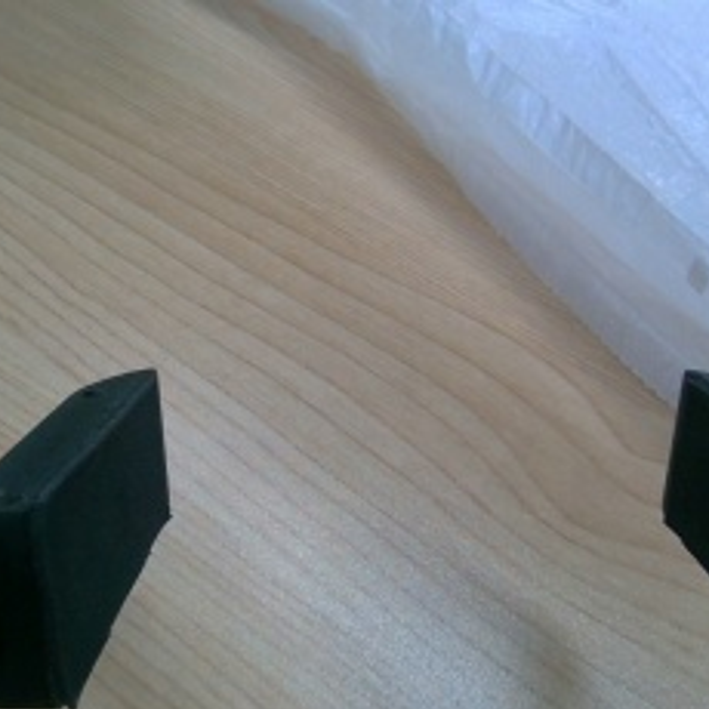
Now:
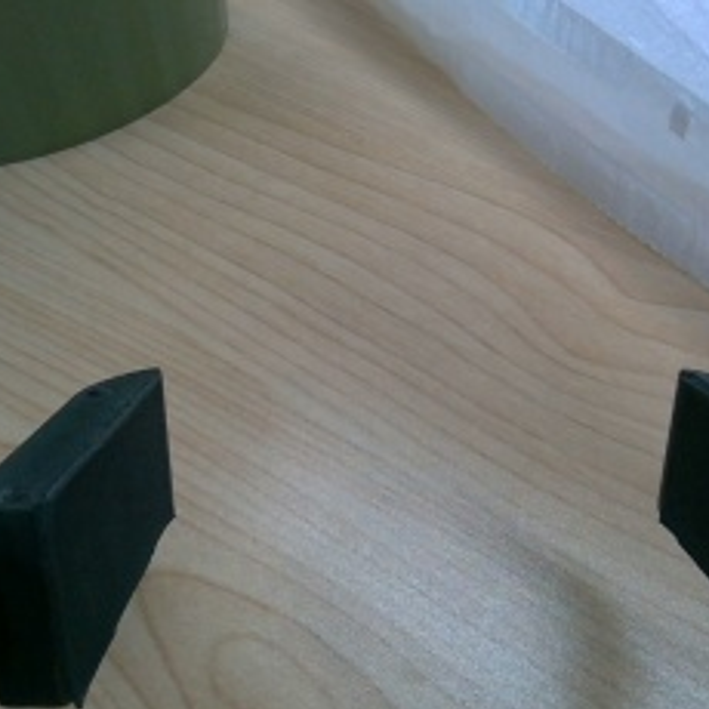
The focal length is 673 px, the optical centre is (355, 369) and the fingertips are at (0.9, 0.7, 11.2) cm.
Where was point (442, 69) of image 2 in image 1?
[445, 167]
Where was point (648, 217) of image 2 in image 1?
[654, 359]
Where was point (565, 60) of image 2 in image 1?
[579, 188]
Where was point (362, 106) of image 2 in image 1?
[359, 203]
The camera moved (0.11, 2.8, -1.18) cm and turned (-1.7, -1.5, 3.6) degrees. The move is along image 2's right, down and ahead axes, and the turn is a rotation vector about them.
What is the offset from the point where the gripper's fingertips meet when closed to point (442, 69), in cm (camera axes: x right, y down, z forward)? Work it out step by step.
Same point in image 1: (445, 167)
Lens distortion: small
With the camera's turn undone = (445, 167) rotated by (1.7, 1.5, -3.6) degrees = (450, 138)
Parallax in y = 138 - 69 = 69 px
Pixels from centre = 138 - 369 = -231 px
Depth = (focal length · move down - pixels from centre · move ahead) / parallax = (673 · 2.8 - (-231) · (-1.18)) / 69 = (1884.4 - 272.58) / 69 = 1611.82 / 69 = 23.4 cm
Right of the camera = (x - centre x) · depth / focal length = (442 - 355) · 23.4 / 673 = 3.0 cm
Down from the camera = (y - centre y) · depth / focal length = (69 - 369) · 23.4 / 673 = -10.4 cm
From the fingertips = (right, down, depth) - fingertips = (3.0, -10.4, 23.4) - (0.9, 0.7, 11.2) = (2.1, -11.1, 12.2) cm
Between the fingers? no
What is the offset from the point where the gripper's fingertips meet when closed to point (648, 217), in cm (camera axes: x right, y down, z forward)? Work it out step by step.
Same point in image 1: (654, 359)
Lens distortion: small
With the camera's turn undone = (654, 359) rotated by (1.7, 1.5, -3.6) degrees = (674, 319)
Parallax in y = 319 - 217 = 102 px
Pixels from centre = 319 - 369 = -50 px
Depth = (focal length · move down - pixels from centre · move ahead) / parallax = (673 · 2.8 - (-50) · (-1.18)) / 102 = (1884.4 - 59) / 102 = 1825.4 / 102 = 17.9 cm
Right of the camera = (x - centre x) · depth / focal length = (648 - 355) · 17.9 / 673 = 7.8 cm
Down from the camera = (y - centre y) · depth / focal length = (217 - 369) · 17.9 / 673 = -4.0 cm
From the fingertips = (right, down, depth) - fingertips = (7.8, -4.0, 17.9) - (0.9, 0.7, 11.2) = (6.9, -4.7, 6.7) cm
Between the fingers? no
